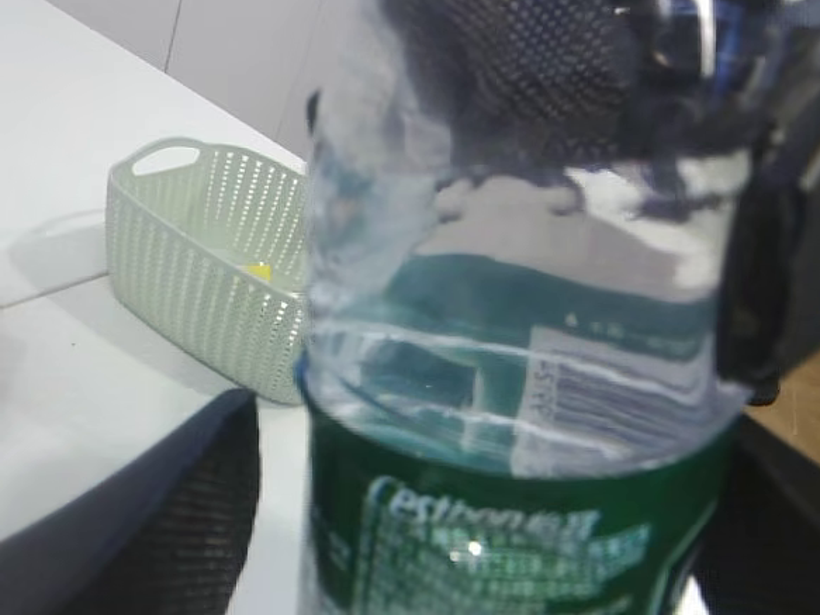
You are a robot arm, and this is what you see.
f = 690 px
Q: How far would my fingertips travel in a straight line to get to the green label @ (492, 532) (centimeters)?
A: 5.6cm
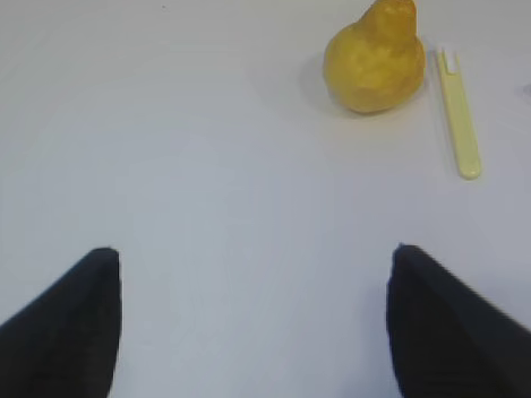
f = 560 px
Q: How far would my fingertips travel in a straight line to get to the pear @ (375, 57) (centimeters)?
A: 30.2cm
